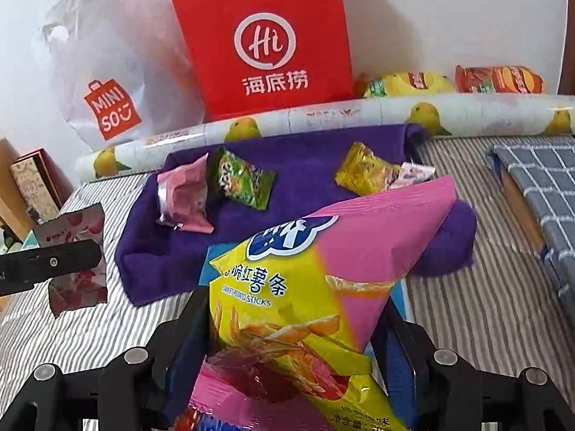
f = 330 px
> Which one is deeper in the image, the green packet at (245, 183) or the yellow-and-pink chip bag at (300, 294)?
Farther: the green packet
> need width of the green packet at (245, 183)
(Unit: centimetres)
Looks like 4.6 cm.
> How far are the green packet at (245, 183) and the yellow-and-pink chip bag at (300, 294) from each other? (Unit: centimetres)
My estimate is 29.2 cm.
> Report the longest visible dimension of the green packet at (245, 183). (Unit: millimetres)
It comes to about 70 mm.
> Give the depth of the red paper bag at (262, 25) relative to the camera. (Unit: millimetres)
Approximately 384 mm.
